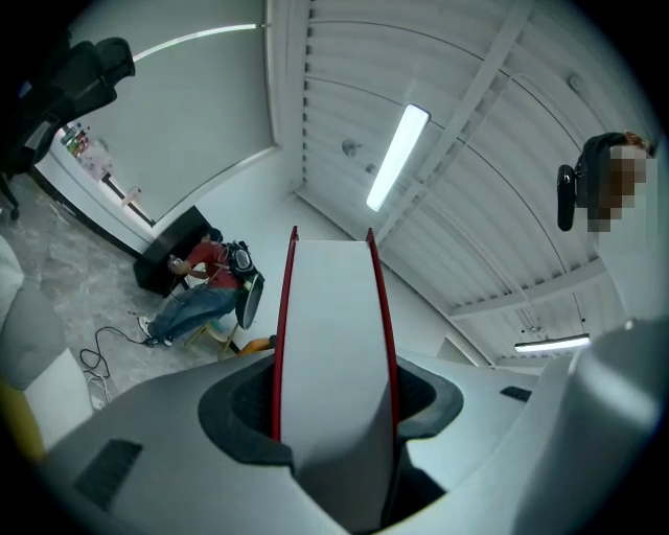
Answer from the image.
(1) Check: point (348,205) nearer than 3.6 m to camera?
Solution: yep
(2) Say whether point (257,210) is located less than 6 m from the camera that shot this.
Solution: yep
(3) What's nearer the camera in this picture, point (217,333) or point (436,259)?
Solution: point (217,333)
